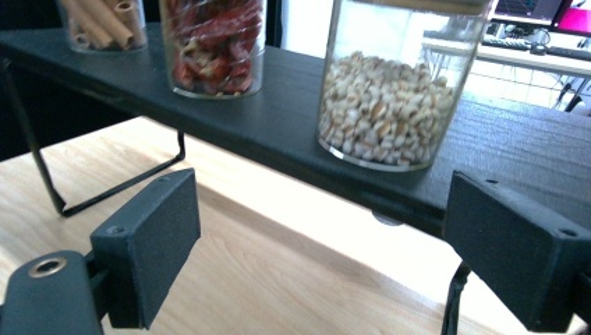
**Question:** How much distance separates the camera from the point at (377, 157)?
**Answer:** 13.8 cm.

**Question:** depth of the point at (187, 182)
**Answer:** 8.9 cm.

**Question:** Is the point at (439, 272) further back in the scene than the point at (368, 49)? (yes/no)
**Answer:** Yes.

**Question:** From this vantage point, how far off is the kernel jar near (395, 90)?
**Answer:** 12.7 cm.

**Question:** Estimate depth: the point at (414, 116).
**Answer:** 13.0 cm.

**Question:** More than 19 cm between the camera and the point at (335, 69)? (yes/no)
**Answer:** No.

**Question:** How much distance separates the camera from the point at (438, 73)?
**Answer:** 12.4 cm.

